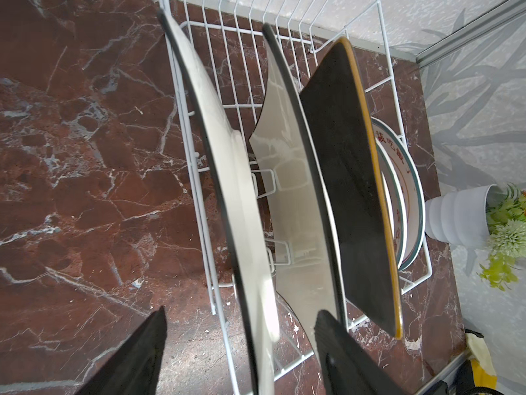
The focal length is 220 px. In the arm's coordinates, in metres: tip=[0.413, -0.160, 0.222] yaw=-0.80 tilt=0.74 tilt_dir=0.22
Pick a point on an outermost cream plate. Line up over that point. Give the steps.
Outermost cream plate: at (226, 171)
Spot straight below the gripper: (238, 325)
Offset right in the image ≈ -0.009 m
Offset up in the image ≈ 0.059 m
Image right, in the arm's axes = (cos(yaw), sin(yaw)) = (cos(-0.80), sin(-0.80)) = (0.697, -0.717)
Image up, in the arm's axes = (-sin(yaw), cos(yaw)) = (0.717, 0.697)
Move = offset right × image right + offset up × image up = -0.009 × (0.697, -0.717) + 0.059 × (0.717, 0.697) = (0.036, 0.048) m
Goal = tip + move = (0.413, -0.160) + (0.036, 0.048) = (0.449, -0.112) m
Distance to move = √(0.036² + 0.048²) = 0.060 m
Lined up before moving (within 0.02 m)? 0.060 ≥ 0.02, so no
